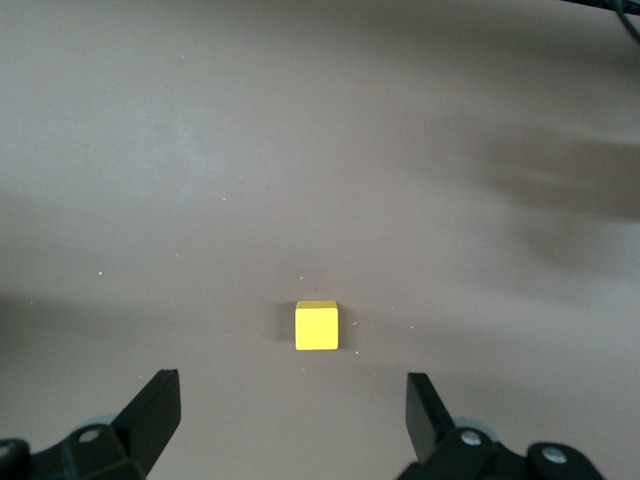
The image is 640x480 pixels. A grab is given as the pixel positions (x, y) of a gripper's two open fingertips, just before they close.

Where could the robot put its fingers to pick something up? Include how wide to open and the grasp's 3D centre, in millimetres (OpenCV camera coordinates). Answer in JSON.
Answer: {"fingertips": [[290, 322], [345, 322]], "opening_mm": 68, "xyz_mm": [-6, 100, 480]}

